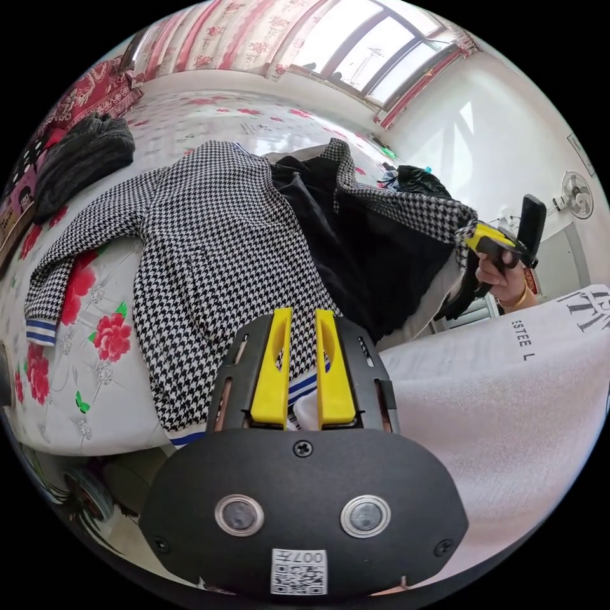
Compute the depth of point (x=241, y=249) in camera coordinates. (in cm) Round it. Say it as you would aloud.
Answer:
thirty-one centimetres
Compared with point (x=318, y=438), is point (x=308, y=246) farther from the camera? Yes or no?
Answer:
yes
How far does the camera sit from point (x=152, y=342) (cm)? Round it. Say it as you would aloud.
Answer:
nineteen centimetres
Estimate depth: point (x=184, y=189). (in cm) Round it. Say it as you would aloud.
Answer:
twenty-seven centimetres
